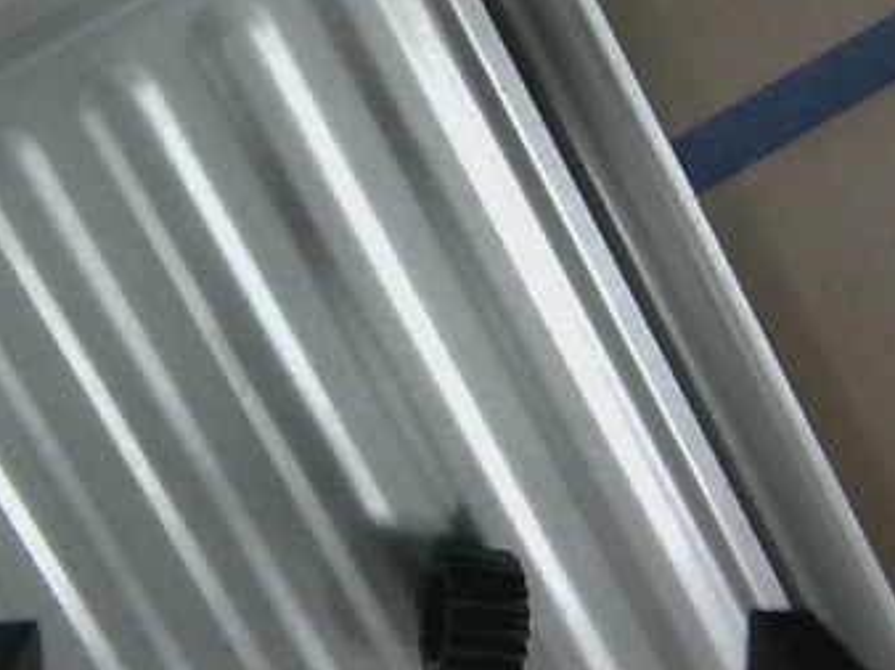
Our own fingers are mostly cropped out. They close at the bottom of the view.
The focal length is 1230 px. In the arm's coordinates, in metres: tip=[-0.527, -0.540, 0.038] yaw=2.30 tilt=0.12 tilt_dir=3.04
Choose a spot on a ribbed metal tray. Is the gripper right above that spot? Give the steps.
Ribbed metal tray: at (213, 234)
Spot straight below the gripper: (347, 553)
Gap right in the image ~ -0.020 m
Gap up in the image ~ 0.053 m
Image right, in the arm's axes = (cos(yaw), sin(yaw)) = (cos(2.30), sin(2.30)) = (-0.666, 0.746)
Image up, in the arm's axes = (-sin(yaw), cos(yaw)) = (-0.746, -0.666)
Move = gap right * image right + gap up * image up = -0.020 * (-0.666, 0.746) + 0.053 * (-0.746, -0.666) = (-0.026, -0.050) m
Goal = tip + move = (-0.527, -0.540) + (-0.026, -0.050) = (-0.553, -0.590) m
Length of the move = sqrt((-0.026)**2 + (-0.050)**2) = 0.056 m
Lined up (within 0.02 m)? 0.056 >= 0.02, so no
